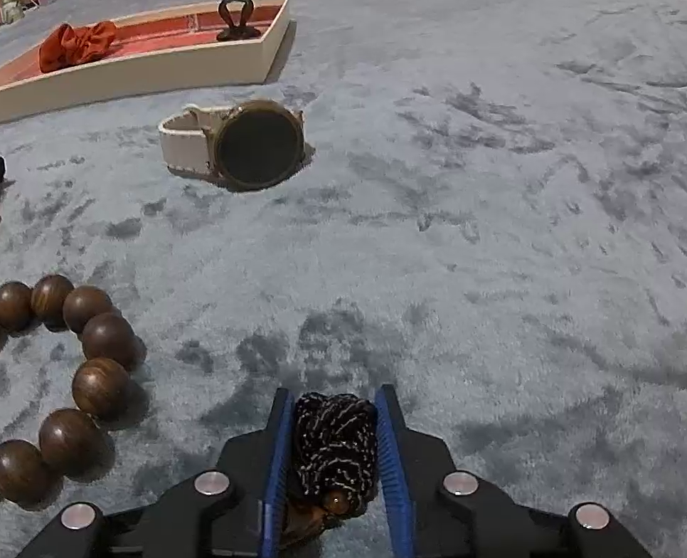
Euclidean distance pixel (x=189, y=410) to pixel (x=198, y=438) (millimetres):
10
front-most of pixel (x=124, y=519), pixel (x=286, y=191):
pixel (x=124, y=519)
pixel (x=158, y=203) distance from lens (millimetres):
193
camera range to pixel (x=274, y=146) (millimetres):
197
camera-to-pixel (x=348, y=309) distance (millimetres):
154
